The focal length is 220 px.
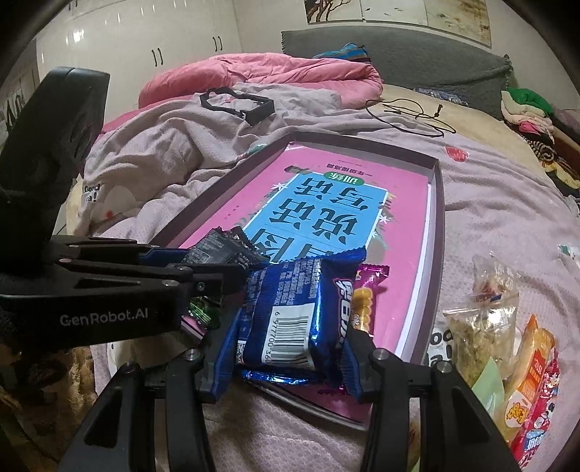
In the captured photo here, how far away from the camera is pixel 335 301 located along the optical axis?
9.4 centimetres

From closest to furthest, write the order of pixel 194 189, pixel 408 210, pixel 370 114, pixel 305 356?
pixel 305 356 → pixel 408 210 → pixel 194 189 → pixel 370 114

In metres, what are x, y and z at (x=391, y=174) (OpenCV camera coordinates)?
(0.133, -0.102, 0.250)

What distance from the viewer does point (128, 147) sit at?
264mm

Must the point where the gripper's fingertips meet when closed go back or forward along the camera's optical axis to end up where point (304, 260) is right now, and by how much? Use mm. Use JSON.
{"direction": "back", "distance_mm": 26}

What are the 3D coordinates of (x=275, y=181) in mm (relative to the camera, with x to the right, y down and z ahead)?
(-15, -89, 265)

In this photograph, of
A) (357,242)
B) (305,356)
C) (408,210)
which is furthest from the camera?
(408,210)

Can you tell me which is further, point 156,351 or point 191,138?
point 191,138

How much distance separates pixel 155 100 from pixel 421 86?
1838 mm

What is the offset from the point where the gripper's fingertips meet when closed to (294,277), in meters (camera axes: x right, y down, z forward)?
(0.002, -0.026, -0.028)

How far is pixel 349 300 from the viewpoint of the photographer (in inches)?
3.93

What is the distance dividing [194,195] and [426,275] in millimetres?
295

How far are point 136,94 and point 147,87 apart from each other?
1.507 metres

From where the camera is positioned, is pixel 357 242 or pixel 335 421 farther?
pixel 357 242

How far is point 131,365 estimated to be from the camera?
6.3cm

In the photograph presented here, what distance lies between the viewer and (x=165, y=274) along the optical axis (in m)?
0.087

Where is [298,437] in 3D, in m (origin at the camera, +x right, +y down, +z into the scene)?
(0.006, 0.103, 0.094)

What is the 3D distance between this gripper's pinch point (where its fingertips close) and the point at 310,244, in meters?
0.078

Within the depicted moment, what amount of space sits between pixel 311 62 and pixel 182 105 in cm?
72.6

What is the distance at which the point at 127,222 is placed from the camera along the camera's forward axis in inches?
10.30

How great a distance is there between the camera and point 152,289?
0.213 ft

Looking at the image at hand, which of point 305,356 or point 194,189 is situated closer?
point 305,356

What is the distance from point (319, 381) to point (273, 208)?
7.00 inches

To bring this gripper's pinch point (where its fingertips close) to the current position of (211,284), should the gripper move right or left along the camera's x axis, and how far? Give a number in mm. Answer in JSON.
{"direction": "left", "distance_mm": 42}

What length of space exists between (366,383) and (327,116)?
51.2 cm

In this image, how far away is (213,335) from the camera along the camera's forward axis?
0.090m

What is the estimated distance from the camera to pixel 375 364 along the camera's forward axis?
7.0 cm
